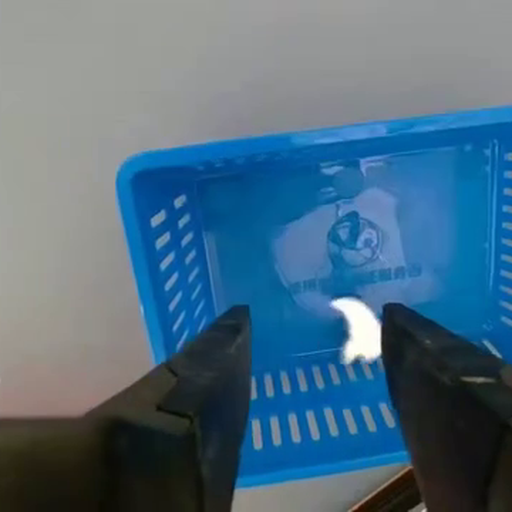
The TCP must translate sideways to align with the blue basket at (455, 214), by 6.7cm right.
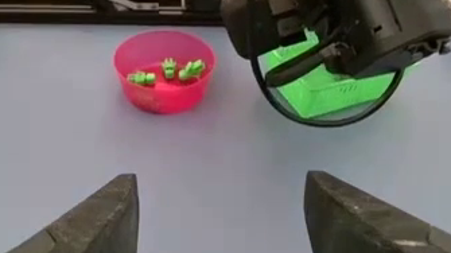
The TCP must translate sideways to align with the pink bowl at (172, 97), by 1.7cm left.
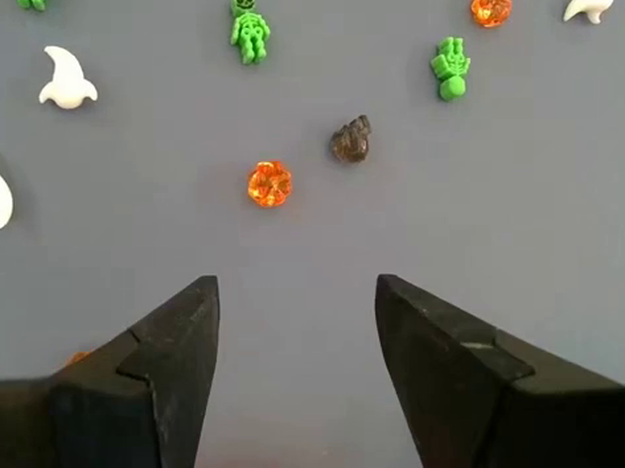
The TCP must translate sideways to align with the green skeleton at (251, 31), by 1.2cm left.
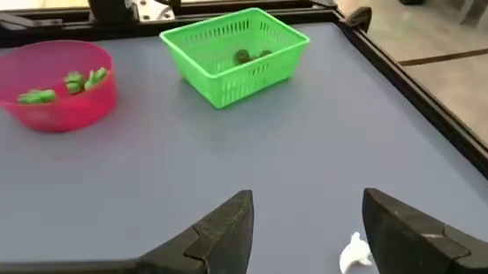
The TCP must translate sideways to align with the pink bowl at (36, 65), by 28.9cm left.
